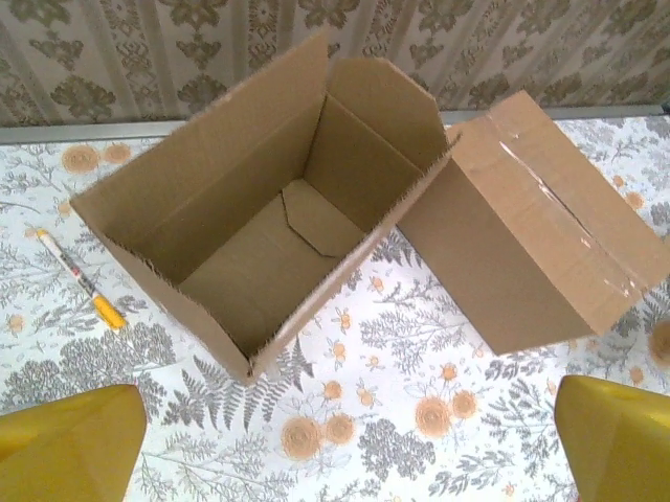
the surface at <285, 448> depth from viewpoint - 41.4 centimeters
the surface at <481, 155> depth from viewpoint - 39.3 centimeters
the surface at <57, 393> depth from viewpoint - 39.2 centimeters
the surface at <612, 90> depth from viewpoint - 70.7 centimeters
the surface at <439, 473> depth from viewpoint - 43.3 centimeters
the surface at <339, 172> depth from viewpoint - 46.0 centimeters
